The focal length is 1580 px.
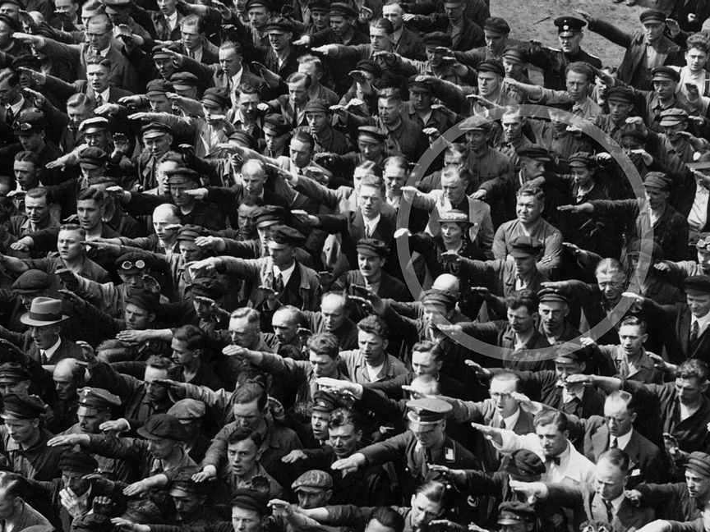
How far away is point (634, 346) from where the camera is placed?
16.1 m

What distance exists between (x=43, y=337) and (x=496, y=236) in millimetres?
5187

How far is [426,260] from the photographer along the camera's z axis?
1802 cm

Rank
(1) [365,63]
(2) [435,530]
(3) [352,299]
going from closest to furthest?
(2) [435,530] < (3) [352,299] < (1) [365,63]

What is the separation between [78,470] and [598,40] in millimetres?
12703

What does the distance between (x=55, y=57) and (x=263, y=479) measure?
8.68m

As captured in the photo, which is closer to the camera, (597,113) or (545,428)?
(545,428)

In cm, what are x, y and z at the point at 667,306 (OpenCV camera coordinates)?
(336, 44, 1688)

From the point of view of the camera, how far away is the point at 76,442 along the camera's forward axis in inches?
621

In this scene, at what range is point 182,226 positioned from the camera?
18506mm

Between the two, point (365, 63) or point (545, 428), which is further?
point (365, 63)

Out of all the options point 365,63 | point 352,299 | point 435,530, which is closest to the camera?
point 435,530

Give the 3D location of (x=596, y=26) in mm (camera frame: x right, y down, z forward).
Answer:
(3283, -3262, 21396)

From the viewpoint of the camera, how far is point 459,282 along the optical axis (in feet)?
57.6

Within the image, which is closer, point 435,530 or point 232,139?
point 435,530

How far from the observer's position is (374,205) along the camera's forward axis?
716 inches

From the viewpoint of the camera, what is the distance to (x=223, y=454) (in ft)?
50.8

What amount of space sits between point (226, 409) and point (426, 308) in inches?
94.4

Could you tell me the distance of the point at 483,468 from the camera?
623 inches

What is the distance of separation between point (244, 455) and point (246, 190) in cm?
445

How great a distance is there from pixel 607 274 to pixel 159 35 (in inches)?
335

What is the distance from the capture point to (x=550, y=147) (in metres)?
19.5

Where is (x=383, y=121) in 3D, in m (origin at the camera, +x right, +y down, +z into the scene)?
(0.35, -1.79, 19.62)
